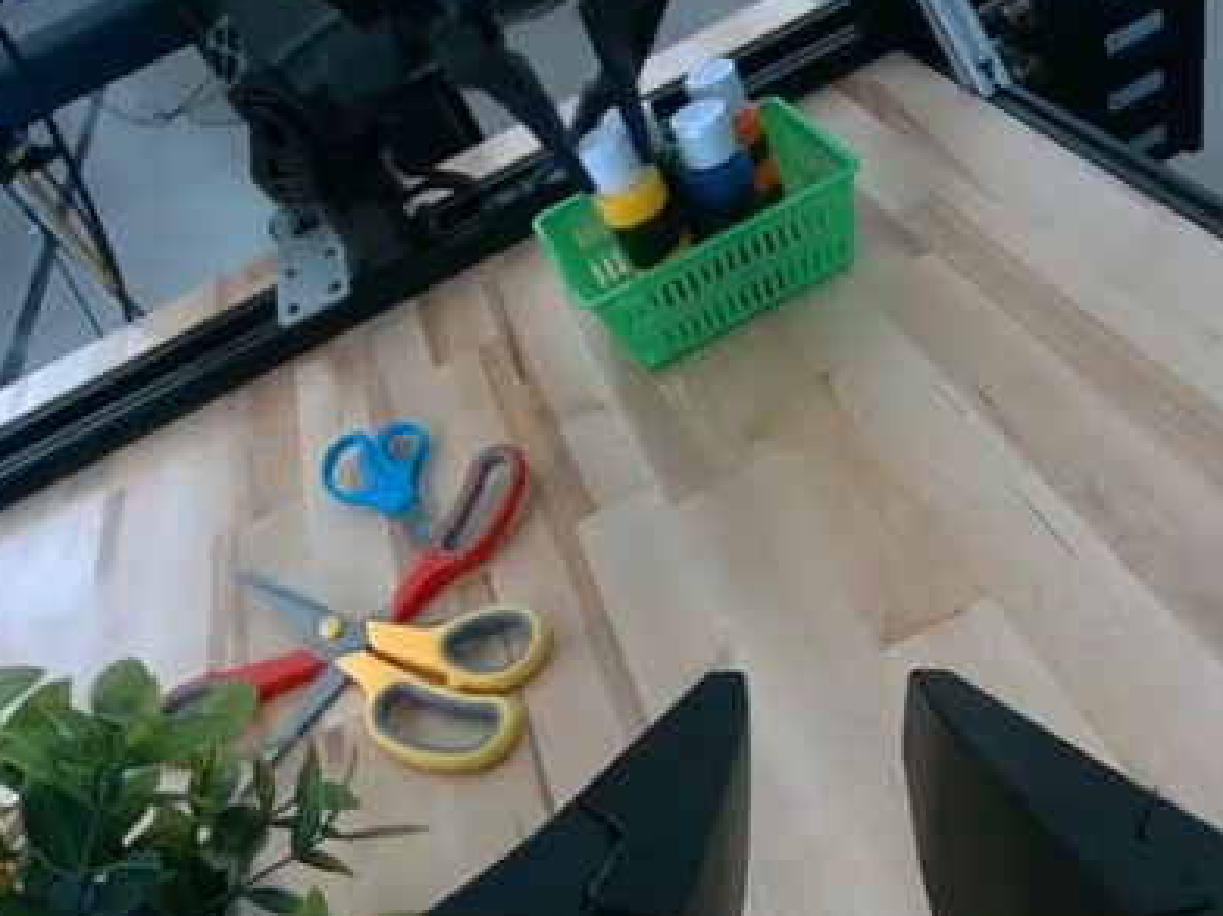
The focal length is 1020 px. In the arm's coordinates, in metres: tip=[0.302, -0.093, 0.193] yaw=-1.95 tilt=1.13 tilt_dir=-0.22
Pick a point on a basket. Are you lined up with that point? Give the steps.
Basket: pixel (739, 273)
Where the gripper would land, going straight down: below the image
Gap right in the image ≈ -0.068 m
Gap up in the image ≈ 0.374 m
Image right, in the arm's axes = (cos(yaw), sin(yaw)) = (cos(-1.95), sin(-1.95)) = (-0.370, -0.929)
Image up, in the arm's axes = (-sin(yaw), cos(yaw)) = (0.929, -0.370)
Move = gap right × image right + gap up × image up = -0.068 × (-0.370, -0.929) + 0.374 × (0.929, -0.370) = (0.373, -0.075) m
Goal = tip + move = (0.302, -0.093) + (0.373, -0.075) = (0.675, -0.168) m
Length of the move = √(0.373² + (-0.075)²) = 0.380 m
Lined up (within 0.02 m)? 0.380 ≥ 0.02, so no
